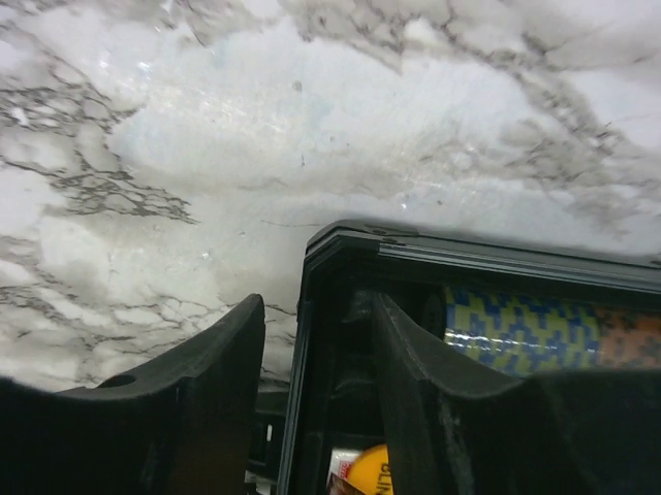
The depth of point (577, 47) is 7 inches.
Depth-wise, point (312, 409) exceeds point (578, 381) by 6 inches.
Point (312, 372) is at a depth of 7 inches.
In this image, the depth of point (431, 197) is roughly 8 inches.
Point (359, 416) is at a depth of 8 inches.
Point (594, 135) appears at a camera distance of 8 inches.
